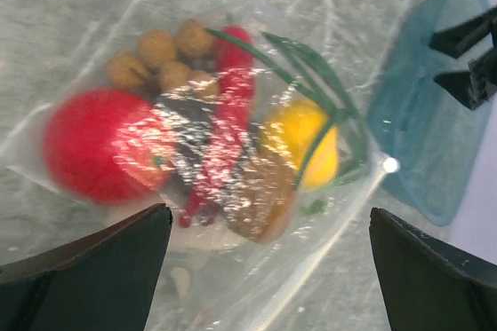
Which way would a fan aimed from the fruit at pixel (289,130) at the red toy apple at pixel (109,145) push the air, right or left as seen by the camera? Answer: left
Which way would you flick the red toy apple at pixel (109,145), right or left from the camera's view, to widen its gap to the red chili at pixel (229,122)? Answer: left
